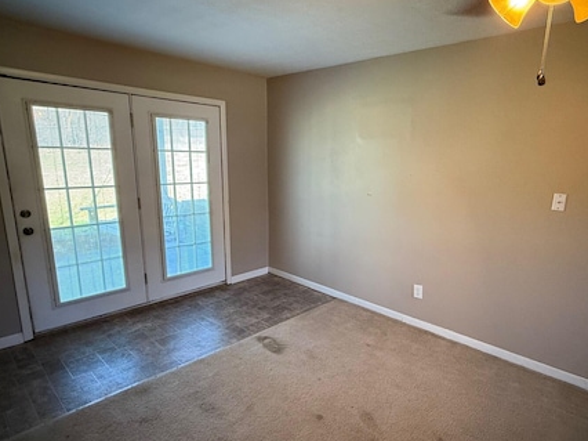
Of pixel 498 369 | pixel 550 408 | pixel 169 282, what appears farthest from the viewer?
pixel 169 282

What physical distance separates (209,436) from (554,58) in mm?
3025

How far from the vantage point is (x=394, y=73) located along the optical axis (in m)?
2.82

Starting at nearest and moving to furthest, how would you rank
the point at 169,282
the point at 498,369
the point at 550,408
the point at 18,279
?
1. the point at 550,408
2. the point at 498,369
3. the point at 18,279
4. the point at 169,282

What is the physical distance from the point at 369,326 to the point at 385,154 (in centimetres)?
157

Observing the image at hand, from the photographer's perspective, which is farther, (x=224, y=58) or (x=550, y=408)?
(x=224, y=58)

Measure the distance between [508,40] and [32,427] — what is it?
3.71 meters

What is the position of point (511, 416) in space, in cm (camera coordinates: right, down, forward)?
(132, 118, 183)

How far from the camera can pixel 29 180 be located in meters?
2.78

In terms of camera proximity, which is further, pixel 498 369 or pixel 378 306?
pixel 378 306

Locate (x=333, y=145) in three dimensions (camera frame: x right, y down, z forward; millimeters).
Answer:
(436, -753, 3419)

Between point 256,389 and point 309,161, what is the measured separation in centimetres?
233

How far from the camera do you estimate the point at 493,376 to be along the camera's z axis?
2189mm

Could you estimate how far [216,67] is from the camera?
3.60 metres

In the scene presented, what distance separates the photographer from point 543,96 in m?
2.03

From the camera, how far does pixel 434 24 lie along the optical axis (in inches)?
82.8

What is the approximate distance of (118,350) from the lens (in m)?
2.73

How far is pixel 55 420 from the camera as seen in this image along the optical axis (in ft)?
6.64

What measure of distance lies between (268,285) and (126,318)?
1.46m

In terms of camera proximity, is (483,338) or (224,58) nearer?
(483,338)

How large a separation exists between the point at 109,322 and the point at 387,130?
3.00 m

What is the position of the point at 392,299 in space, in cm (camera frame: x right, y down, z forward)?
(97, 76, 309)

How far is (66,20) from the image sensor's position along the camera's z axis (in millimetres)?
2515
